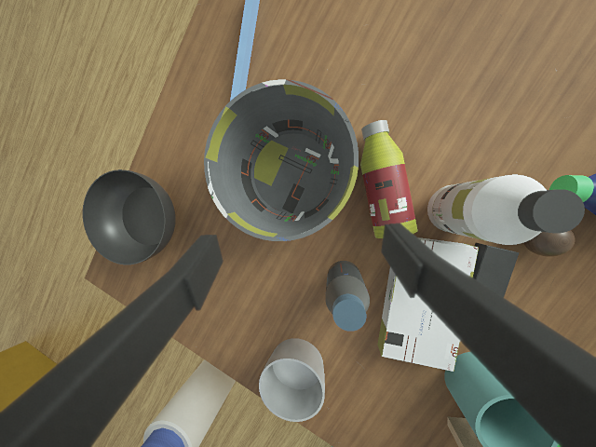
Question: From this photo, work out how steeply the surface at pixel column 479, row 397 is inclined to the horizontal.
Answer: 89°

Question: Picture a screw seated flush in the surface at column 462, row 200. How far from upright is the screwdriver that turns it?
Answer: 90°

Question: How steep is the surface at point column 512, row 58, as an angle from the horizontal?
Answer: 0°

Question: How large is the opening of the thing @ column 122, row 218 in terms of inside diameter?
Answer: 13 centimeters

